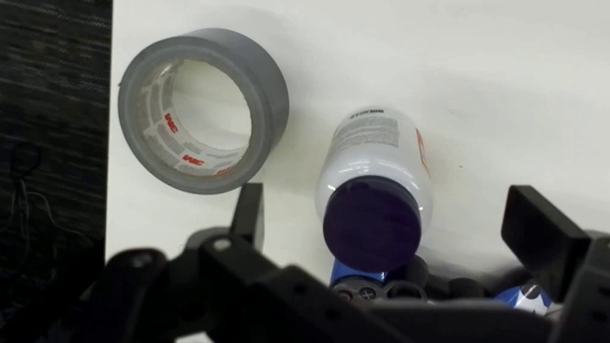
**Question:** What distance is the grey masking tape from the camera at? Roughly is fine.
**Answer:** roughly 12 inches

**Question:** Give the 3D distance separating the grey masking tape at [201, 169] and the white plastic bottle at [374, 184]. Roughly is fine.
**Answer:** roughly 5 inches

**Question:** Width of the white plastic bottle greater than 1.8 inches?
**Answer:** yes

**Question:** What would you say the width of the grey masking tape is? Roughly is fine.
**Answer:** roughly 4 inches

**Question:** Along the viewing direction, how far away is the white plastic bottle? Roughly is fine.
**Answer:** roughly 8 inches

